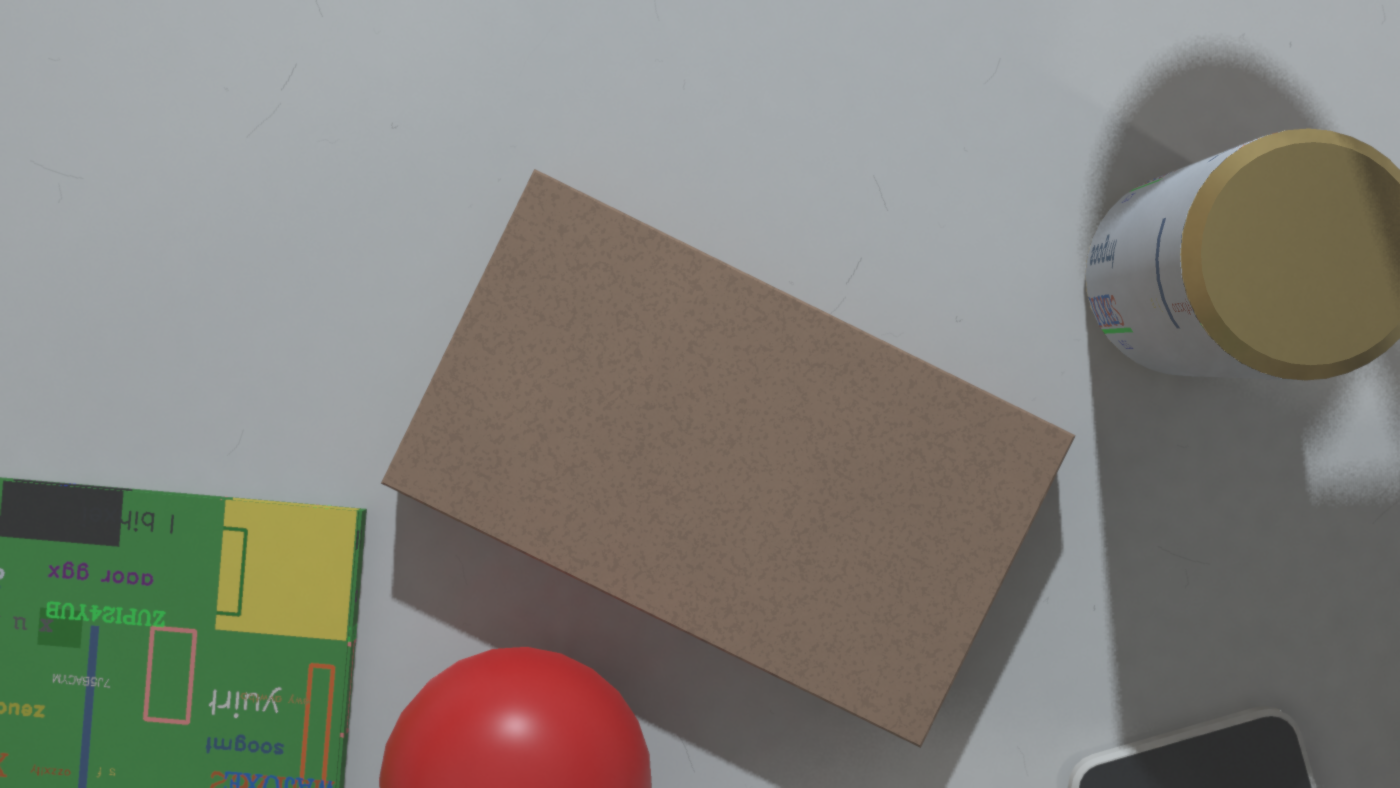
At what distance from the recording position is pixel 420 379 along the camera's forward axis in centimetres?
58.0

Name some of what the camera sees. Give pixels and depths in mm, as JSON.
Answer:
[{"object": "box", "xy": [727, 458], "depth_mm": 547}]

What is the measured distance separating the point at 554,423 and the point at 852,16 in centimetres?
16.7

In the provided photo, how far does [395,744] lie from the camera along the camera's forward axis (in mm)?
527

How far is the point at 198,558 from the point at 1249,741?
34.8 centimetres

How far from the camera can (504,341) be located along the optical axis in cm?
54.6

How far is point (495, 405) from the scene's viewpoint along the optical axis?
1.794 ft

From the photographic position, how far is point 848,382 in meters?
0.547

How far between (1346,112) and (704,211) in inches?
8.41

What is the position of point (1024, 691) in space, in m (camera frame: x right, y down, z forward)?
(0.107, 0.099, 0.582)

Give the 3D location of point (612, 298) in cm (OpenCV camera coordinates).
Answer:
(-2.7, -3.0, 54.6)

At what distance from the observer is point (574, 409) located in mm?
547

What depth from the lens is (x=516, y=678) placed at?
52.3 centimetres

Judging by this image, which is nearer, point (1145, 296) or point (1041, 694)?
point (1145, 296)

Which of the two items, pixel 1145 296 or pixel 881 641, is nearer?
pixel 1145 296

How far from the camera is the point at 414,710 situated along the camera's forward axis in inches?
20.79

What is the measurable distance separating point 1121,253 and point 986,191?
65mm
